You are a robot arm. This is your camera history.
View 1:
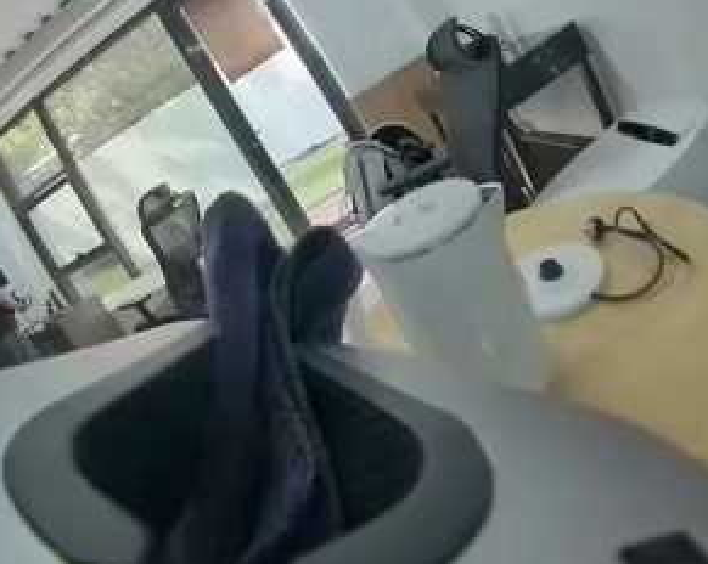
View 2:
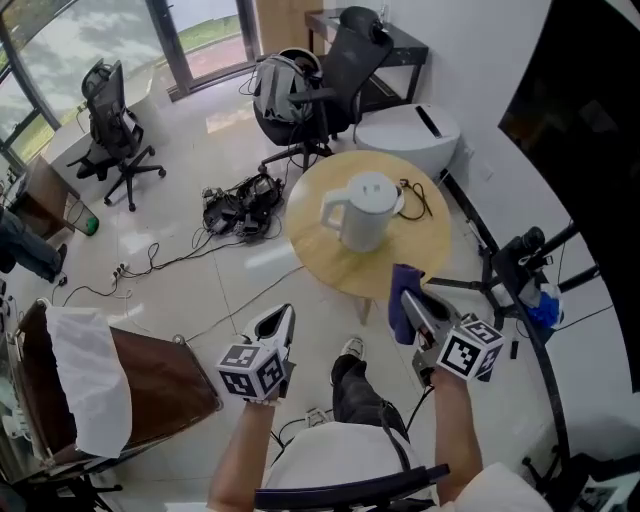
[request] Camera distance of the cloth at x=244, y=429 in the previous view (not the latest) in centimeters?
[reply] 10 cm.
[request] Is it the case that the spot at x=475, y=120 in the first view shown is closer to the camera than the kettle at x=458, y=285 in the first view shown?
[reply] No.
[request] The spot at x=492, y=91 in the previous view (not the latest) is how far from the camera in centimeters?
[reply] 104 cm.
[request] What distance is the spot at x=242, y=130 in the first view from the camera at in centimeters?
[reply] 265 cm.
